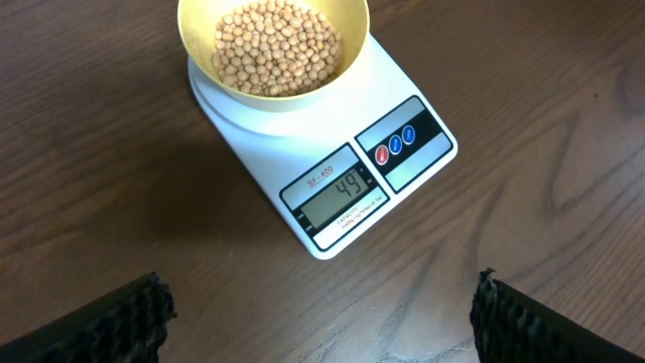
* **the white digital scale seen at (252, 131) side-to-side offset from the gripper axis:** 5.2 centimeters left
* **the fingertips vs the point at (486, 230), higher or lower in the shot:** lower
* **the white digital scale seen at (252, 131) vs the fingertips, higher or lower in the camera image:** higher
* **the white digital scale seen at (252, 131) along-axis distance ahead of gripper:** 15.6 centimeters
